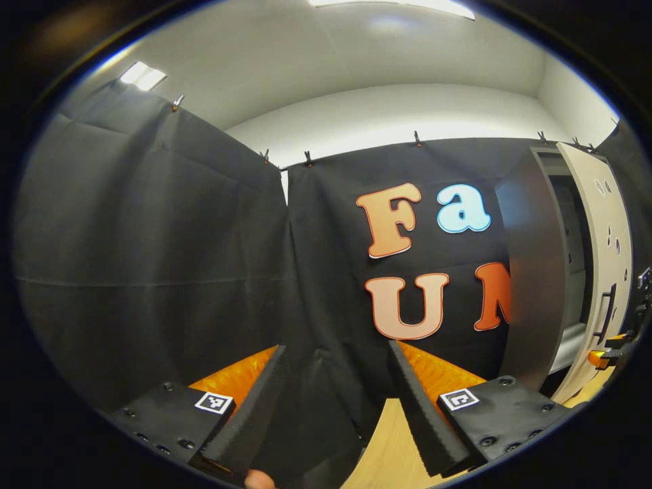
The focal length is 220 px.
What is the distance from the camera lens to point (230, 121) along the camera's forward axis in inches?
64.27

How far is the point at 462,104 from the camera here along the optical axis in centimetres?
96.3

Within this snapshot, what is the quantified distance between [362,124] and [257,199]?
2.800ft

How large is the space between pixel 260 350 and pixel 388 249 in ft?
2.140

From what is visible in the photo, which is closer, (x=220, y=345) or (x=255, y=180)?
(x=220, y=345)

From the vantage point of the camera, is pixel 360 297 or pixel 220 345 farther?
pixel 360 297

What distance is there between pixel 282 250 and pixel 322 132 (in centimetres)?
92.6

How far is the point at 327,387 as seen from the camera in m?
0.817

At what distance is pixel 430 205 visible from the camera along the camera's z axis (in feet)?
2.665

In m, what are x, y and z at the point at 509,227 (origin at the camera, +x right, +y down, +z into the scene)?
(0.579, -0.064, 0.504)

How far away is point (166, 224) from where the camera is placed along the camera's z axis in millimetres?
406

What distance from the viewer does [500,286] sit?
0.622 m

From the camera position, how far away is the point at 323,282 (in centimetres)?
94.9

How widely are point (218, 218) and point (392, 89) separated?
5.022ft

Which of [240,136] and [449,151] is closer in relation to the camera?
[449,151]

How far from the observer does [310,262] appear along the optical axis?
37.67 inches

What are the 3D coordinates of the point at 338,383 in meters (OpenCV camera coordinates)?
(0.053, 0.768, 0.857)

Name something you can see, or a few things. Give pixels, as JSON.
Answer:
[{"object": "cabinet", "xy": [533, 271]}, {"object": "black handle", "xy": [604, 314]}]
